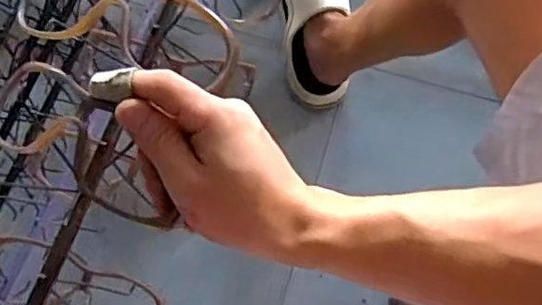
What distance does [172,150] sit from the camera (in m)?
0.309

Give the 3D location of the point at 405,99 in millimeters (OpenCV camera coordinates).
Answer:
(188, -78, 875)

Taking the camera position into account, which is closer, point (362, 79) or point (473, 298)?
point (473, 298)

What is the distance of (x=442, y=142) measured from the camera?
87.6 cm

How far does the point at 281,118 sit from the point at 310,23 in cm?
14.3

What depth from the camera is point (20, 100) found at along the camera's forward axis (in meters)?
0.641

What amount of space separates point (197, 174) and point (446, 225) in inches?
5.39

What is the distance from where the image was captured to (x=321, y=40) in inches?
30.89

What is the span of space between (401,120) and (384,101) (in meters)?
0.036

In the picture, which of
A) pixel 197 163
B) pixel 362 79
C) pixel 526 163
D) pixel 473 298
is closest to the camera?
pixel 197 163

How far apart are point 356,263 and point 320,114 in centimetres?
54.5

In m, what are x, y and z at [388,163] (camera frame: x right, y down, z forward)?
(0.163, 0.013, 0.872)

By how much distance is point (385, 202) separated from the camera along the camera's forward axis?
0.348 meters

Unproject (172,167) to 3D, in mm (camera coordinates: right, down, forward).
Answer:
(-52, 7, 308)

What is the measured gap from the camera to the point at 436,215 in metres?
0.340

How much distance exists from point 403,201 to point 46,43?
499 mm

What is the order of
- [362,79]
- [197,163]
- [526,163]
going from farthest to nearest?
[362,79] > [526,163] > [197,163]

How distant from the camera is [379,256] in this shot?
32.8 centimetres

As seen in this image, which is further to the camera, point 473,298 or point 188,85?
point 473,298

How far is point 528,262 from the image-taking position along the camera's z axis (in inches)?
12.92

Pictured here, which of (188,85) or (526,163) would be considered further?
(526,163)

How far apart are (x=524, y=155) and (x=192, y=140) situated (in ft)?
0.931

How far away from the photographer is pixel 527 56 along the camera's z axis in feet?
1.559
